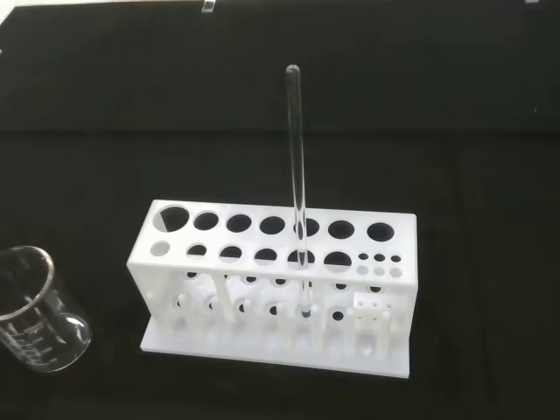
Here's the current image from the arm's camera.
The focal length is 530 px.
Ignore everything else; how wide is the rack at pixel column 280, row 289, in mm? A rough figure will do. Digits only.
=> 132
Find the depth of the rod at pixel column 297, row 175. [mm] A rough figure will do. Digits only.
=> 365
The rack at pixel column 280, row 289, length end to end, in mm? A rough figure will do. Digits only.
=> 225
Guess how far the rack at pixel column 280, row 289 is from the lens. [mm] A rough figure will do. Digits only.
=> 498
